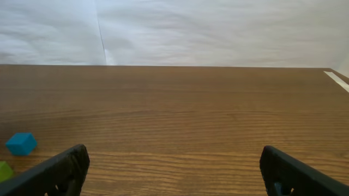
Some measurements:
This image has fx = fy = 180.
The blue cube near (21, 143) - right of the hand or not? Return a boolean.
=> false
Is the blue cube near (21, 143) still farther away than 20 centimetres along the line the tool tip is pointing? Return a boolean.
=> false
